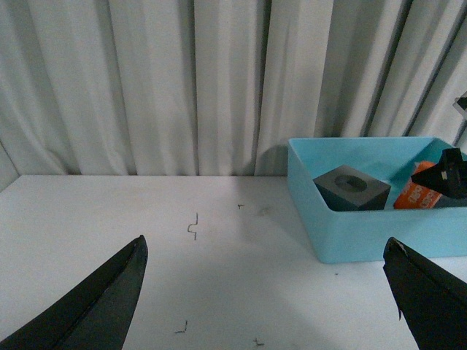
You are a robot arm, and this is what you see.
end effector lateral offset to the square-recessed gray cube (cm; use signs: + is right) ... +17
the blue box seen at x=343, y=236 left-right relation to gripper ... right
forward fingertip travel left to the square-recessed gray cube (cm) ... 31
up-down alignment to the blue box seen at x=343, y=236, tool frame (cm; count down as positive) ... +20
